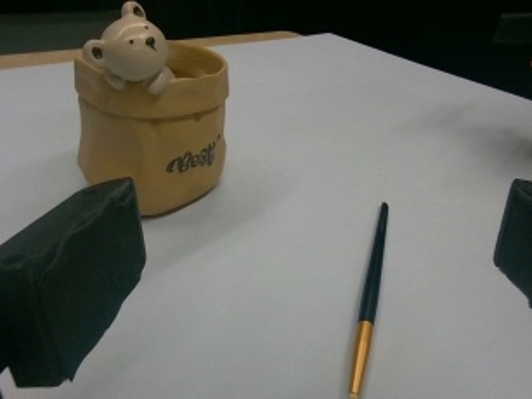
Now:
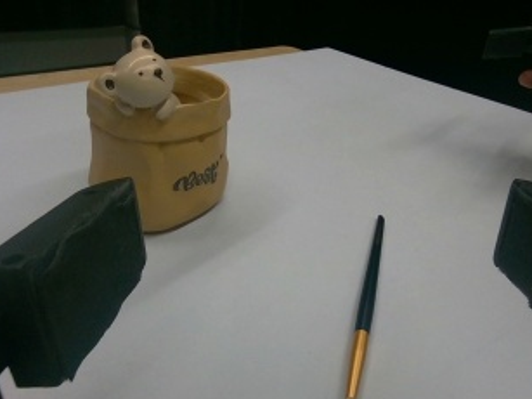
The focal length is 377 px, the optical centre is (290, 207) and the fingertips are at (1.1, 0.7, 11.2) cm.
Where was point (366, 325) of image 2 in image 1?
[371, 317]
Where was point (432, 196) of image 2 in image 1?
[437, 184]
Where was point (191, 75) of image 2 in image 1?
[187, 50]
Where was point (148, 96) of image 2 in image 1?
[139, 67]
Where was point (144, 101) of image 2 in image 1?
[135, 73]
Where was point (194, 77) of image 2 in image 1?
[190, 52]
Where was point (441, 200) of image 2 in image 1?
[445, 188]
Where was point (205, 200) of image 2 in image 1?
[201, 183]
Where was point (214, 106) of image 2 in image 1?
[210, 82]
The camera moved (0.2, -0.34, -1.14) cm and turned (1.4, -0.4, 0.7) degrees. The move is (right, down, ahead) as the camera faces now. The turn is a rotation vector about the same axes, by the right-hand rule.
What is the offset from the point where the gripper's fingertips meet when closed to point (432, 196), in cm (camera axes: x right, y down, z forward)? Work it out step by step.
Same point in image 1: (437, 184)
Lens distortion: small
Corrected for the turn = (437, 184) rotated by (-1.4, 0.4, -0.7) degrees = (440, 191)
Parallax in x = 440 - 432 = 8 px, too small to triangulate
Depth by eye ~ 31.1 cm
Right of the camera = (x - centre x) * depth / focal length = (432 - 290) * 31.1 / 377 = 11.7 cm
Down from the camera = (y - centre y) * depth / focal length = (196 - 207) * 31.1 / 377 = -0.9 cm
From the fingertips = (right, down, depth) - fingertips = (11.7, -0.9, 31.1) - (1.1, 0.7, 11.2) = (10.6, -1.6, 19.9) cm
Is that point where the fingertips would close? no
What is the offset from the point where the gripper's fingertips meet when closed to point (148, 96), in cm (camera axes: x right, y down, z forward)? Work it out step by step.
Same point in image 1: (139, 67)
Lens distortion: small
Corrected for the turn = (139, 67) rotated by (-1.4, 0.4, -0.7) degrees = (142, 80)
Parallax in y = 80 - 96 = -16 px
Pixels from centre = 80 - 207 = -127 px
Depth = (focal length * move down - pixels from centre * move ahead) / parallax = (377 * (-0.34) - (-127) * (-1.14)) / (-16) = (-128.18 - 144.78) / (-16) = -272.96 / (-16) = 17.1 cm
Right of the camera = (x - centre x) * depth / focal length = (148 - 290) * 17.1 / 377 = -6.4 cm
Down from the camera = (y - centre y) * depth / focal length = (96 - 207) * 17.1 / 377 = -5.0 cm
From the fingertips = (right, down, depth) - fingertips = (-6.4, -5.0, 17.1) - (1.1, 0.7, 11.2) = (-7.5, -5.7, 5.9) cm
Is that point where the fingertips would close? no
